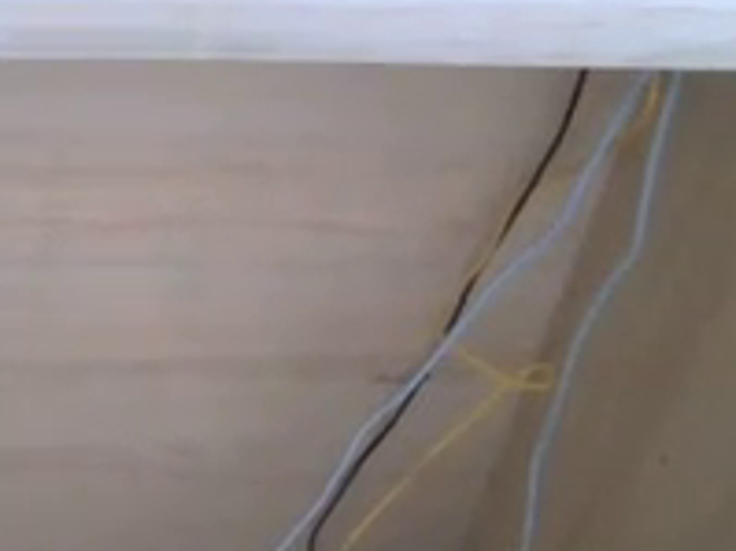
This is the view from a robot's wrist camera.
What distance is there between the surface at (504, 223) and the surface at (645, 460)? Tell me briefly. Looks like 207 millimetres.
What distance is there between the surface at (64, 238) and the surface at (245, 541)? Tell me briefly. Looks like 420 millimetres.
What distance is there between the surface at (360, 453) and the surface at (527, 138)? Tell me briefly. Looks like 349 millimetres.
From where this photo was taken, how far away is the surface at (64, 238)? Tell me briefly. Roughly 905 millimetres.
depth check: the surface at (449, 149) vs the surface at (360, 453), which is farther
Tell me briefly. Farther: the surface at (360, 453)
If I'm looking through this camera, how far away is the surface at (504, 223)? Answer in a sentence. That's 974 millimetres.
What distance separates the surface at (527, 138) from the camera? Answer in a sentence. It's roughly 921 millimetres from the lens.
The surface at (245, 541) and the surface at (645, 460): which is further from the camera? Answer in a sentence. The farther one is the surface at (245, 541).
